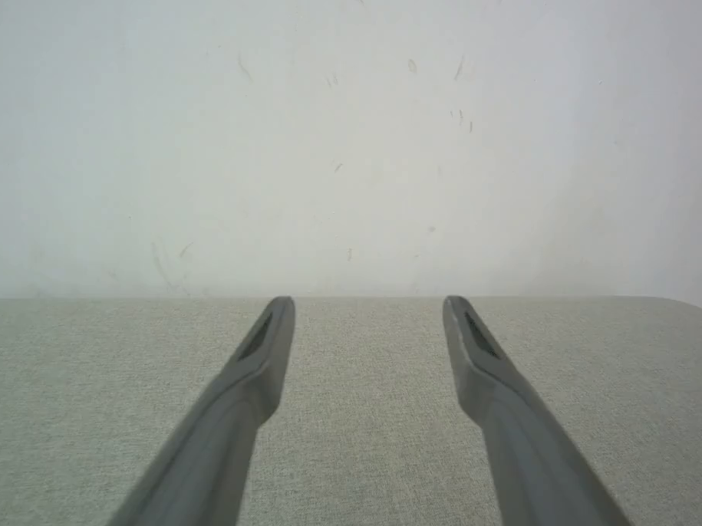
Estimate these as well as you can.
How far away from the viewer does the spot at pixel (383, 425) sit? A rough figure will do. Tell me briefly. About 25cm from the camera.
Estimate the distance between the camera and the spot at pixel (660, 147). A rough figure will do. Tell me briefly. Maybe 58cm.
If I'm looking through this camera, how far away is the spot at pixel (575, 349)? A rough figure will do. Tell me briefly. Close to 36cm.
How far off is the spot at pixel (482, 18) from whoever took this picture? A rough figure will do. Tell me briefly. Roughly 47cm.
